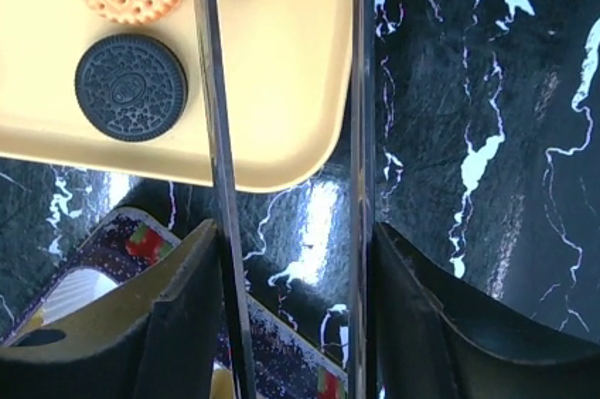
Suppose the fingers open to 1.9 cm. Is the black cookie at (130, 79) too wide to slip between them?
A: No
B: Yes
Answer: B: Yes
Which side of the image should the black cookie at (130, 79) move toward to become horizontally centred?
A: left
B: right
Answer: B: right
